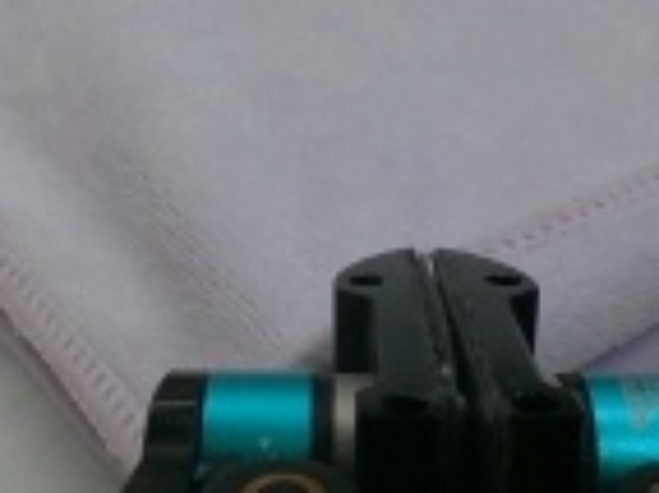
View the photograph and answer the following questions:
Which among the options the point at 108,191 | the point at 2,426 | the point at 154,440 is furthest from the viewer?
the point at 108,191

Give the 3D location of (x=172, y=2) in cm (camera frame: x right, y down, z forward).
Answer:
(-3.2, -5.0, 20.6)

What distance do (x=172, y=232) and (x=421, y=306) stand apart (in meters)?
0.079

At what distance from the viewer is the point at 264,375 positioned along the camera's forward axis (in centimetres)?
8.8

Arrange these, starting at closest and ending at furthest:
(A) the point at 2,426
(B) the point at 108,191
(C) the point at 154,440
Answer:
(C) the point at 154,440, (A) the point at 2,426, (B) the point at 108,191

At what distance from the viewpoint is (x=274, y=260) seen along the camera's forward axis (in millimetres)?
165

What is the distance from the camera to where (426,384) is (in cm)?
8.3

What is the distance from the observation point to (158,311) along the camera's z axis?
0.519ft

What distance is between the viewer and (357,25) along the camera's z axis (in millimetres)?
210

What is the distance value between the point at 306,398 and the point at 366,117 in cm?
11.4

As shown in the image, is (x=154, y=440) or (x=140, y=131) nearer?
(x=154, y=440)

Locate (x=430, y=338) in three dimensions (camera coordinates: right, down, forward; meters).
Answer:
(0.009, 0.009, 0.092)

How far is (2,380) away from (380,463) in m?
0.091

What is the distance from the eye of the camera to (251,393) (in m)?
0.086

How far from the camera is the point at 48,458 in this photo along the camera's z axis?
143 mm

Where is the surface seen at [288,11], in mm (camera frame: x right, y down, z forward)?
(-9, -49, 210)

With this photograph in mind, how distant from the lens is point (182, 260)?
0.164 metres

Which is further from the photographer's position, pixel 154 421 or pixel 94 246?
pixel 94 246

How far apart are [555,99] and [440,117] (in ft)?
0.083

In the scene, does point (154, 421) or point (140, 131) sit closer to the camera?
point (154, 421)

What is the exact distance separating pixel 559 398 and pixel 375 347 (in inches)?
0.68

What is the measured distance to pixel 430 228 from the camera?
176 mm

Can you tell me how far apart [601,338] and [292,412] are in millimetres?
81
